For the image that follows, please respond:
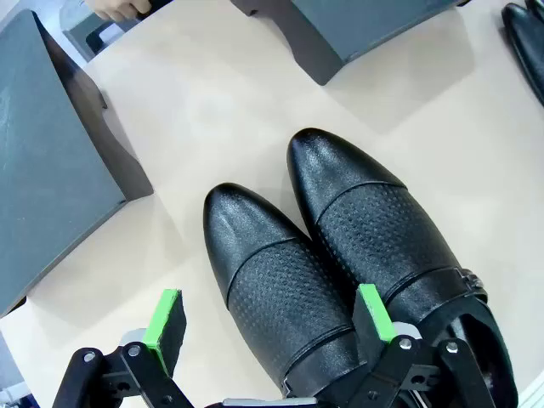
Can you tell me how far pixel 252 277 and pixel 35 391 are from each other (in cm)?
35.3

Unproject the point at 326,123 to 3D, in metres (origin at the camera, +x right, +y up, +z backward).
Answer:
(0.049, 0.075, -0.262)

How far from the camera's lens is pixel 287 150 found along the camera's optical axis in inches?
9.42

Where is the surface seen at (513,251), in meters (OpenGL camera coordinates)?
(0.233, -0.041, -0.229)

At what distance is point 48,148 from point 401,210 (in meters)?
0.272

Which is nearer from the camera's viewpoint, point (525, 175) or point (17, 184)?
point (17, 184)

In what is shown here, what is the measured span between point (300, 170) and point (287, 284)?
8.3 cm

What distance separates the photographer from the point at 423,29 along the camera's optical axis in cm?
26.5

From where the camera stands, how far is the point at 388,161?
9.95 inches

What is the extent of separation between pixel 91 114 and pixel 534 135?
1.451 feet

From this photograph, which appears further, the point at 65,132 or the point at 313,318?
the point at 65,132

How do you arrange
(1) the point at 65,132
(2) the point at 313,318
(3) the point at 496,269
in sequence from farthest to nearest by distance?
(3) the point at 496,269 → (1) the point at 65,132 → (2) the point at 313,318

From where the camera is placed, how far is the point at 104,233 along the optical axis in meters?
0.271

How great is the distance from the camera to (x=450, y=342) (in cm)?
8.8

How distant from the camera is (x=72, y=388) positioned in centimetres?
7.0

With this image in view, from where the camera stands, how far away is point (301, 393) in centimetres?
15.8

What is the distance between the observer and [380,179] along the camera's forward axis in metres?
0.211

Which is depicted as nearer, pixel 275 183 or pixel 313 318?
pixel 313 318

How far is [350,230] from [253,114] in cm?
14.2

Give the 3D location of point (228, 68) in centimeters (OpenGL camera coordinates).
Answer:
(-4.2, 13.8, -27.9)

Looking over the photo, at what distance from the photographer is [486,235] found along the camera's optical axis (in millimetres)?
235

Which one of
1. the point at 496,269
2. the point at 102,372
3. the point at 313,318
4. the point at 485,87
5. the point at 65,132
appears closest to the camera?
the point at 102,372

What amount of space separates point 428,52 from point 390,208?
19.2cm
